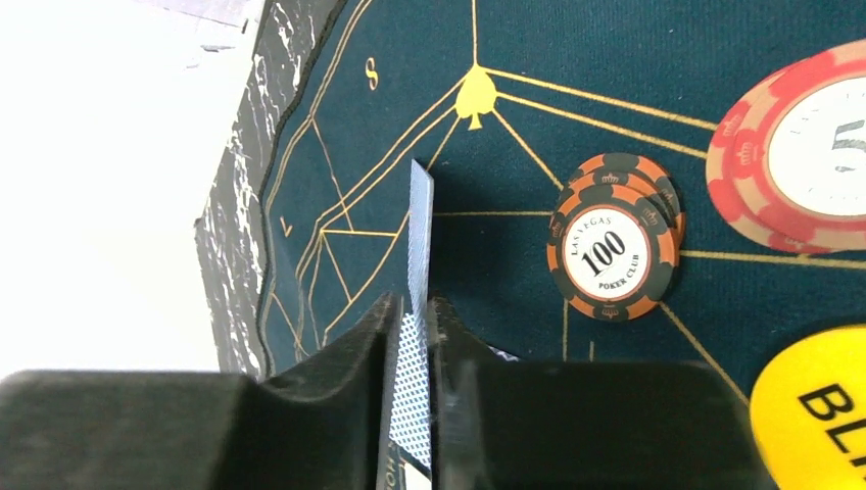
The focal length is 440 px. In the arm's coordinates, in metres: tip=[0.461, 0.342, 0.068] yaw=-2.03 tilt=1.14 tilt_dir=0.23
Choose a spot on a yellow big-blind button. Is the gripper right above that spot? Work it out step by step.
Yellow big-blind button: at (807, 405)
Spot straight below the gripper: (498, 287)
Gap right in the image ≈ 0.097 m
Gap up in the image ≈ -0.012 m
Image right, in the arm's axes = (cos(yaw), sin(yaw)) = (cos(-2.03), sin(-2.03)) = (-0.443, -0.896)
Image up, in the arm's axes = (-sin(yaw), cos(yaw)) = (0.896, -0.443)
Move = gap right * image right + gap up * image up = 0.097 * (-0.443, -0.896) + (-0.012) * (0.896, -0.443) = (-0.054, -0.082) m
New position = tip + move = (0.461, 0.342) + (-0.054, -0.082) = (0.407, 0.260) m
Length of the move = sqrt((-0.054)^2 + (-0.082)^2) = 0.098 m
Lined up (within 0.02 m)? 0.098 >= 0.02, so no
